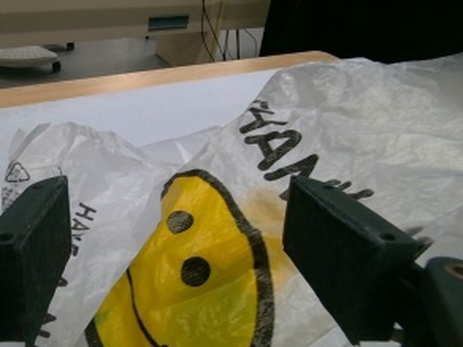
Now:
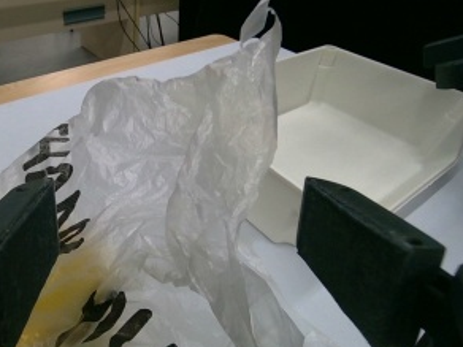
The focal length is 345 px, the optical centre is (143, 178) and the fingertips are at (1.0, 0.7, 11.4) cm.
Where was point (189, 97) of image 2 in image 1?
[428, 80]
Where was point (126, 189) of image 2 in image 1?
[377, 156]
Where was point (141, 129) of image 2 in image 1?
[376, 105]
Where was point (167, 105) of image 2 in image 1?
[403, 86]
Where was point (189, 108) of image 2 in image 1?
[431, 90]
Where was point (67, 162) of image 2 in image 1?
[294, 129]
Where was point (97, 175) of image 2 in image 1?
[337, 142]
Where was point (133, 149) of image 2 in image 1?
[371, 123]
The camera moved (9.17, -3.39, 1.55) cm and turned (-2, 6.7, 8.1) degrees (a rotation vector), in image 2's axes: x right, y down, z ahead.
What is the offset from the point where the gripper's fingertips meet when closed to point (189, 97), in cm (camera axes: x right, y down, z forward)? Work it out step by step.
Same point in image 1: (428, 80)
Lens distortion: small
Corrected for the turn = (428, 80) rotated by (2, -6.7, -8.1) degrees = (353, 41)
Shift in x = 353 - 189 = 164 px
Pixels from centre = 353 - 143 = 210 px
Depth = (focal length * move right - pixels from centre * move ahead) / shift = (345 * 9.17 - 210 * 1.55) / 164 = (3163.65 - 325.5) / 164 = 2838.15 / 164 = 17.3 cm
Right of the camera = (x - centre x) * depth / focal length = (189 - 143) * 17.3 / 345 = 2.3 cm
Down from the camera = (y - centre y) * depth / focal length = (97 - 178) * 17.3 / 345 = -4.1 cm
From the fingertips = (right, down, depth) - fingertips = (2.3, -4.1, 17.3) - (1.0, 0.7, 11.4) = (1.3, -4.8, 5.9) cm
Is that point where the fingertips would close? no
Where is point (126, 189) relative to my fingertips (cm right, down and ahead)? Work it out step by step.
Same point in image 1: (377, 156)
Lens distortion: small
Corrected for the turn = (377, 156) rotated by (2, -6.7, -8.1) degrees = (317, 118)
Shift in x = 317 - 126 = 191 px
Pixels from centre = 317 - 143 = 174 px
Depth = (focal length * move right - pixels from centre * move ahead) / shift = (345 * 9.17 - 174 * 1.55) / 191 = (3163.65 - 269.7) / 191 = 2893.95 / 191 = 15.2 cm
Right of the camera = (x - centre x) * depth / focal length = (126 - 143) * 15.2 / 345 = -0.7 cm
Down from the camera = (y - centre y) * depth / focal length = (189 - 178) * 15.2 / 345 = 0.5 cm
From the fingertips = (right, down, depth) - fingertips = (-0.7, 0.5, 15.2) - (1.0, 0.7, 11.4) = (-1.7, -0.2, 3.8) cm
Is that point where the fingertips would close? no
